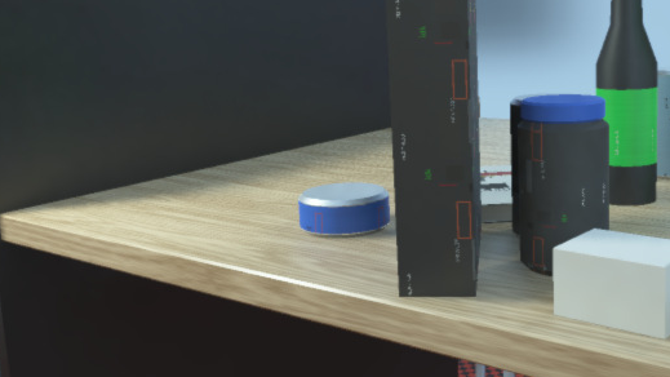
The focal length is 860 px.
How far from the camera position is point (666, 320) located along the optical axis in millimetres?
506

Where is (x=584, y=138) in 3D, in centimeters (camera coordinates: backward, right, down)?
(-60.5, 17.9, -3.5)

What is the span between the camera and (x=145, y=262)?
79.7cm

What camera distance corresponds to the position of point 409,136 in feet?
1.93

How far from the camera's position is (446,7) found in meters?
0.56

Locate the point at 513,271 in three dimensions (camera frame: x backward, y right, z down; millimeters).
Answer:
(-654, 137, 64)

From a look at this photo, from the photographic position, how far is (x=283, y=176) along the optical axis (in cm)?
108.6

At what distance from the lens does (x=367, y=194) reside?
2.595 feet

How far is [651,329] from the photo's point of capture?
51.1cm

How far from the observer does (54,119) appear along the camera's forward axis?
3.283 ft

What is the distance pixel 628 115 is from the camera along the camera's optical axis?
812 mm

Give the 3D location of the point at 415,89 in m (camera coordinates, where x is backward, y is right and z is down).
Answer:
(-0.580, 0.054, -0.067)
